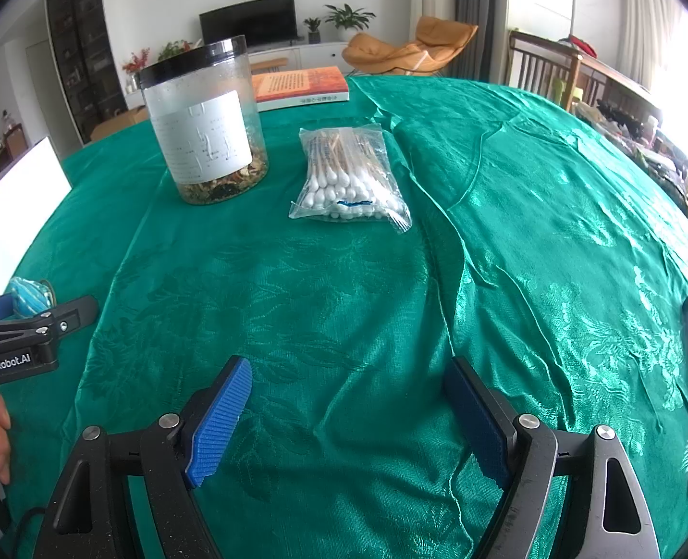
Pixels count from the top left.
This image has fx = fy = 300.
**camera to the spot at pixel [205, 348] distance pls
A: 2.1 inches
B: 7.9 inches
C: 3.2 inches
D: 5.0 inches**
D

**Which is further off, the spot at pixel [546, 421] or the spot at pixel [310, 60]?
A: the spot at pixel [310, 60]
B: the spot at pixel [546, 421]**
A

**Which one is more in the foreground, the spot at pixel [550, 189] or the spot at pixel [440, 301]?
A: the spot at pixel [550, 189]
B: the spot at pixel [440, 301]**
B

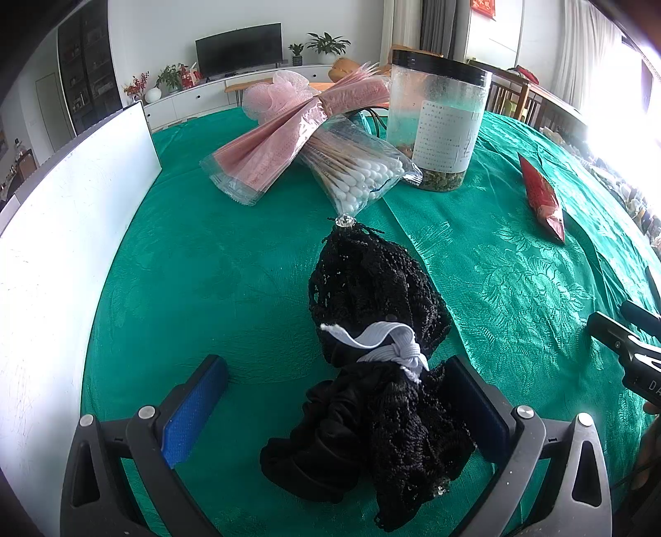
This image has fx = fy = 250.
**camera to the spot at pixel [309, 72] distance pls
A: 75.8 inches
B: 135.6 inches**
A

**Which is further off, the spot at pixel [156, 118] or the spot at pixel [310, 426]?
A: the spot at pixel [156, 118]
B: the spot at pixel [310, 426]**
A

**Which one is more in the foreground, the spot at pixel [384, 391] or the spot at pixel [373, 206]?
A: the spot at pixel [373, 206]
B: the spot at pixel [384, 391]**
B

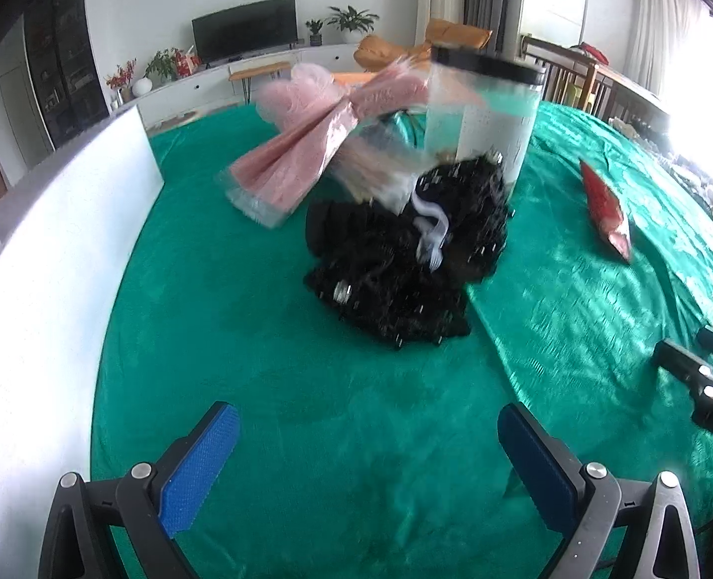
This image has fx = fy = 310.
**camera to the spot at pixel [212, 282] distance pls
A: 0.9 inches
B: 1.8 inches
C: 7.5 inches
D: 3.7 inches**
C

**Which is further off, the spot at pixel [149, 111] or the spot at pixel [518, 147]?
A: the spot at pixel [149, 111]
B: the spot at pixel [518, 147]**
A

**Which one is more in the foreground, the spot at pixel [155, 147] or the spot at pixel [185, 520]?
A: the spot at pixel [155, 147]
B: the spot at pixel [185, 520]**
B

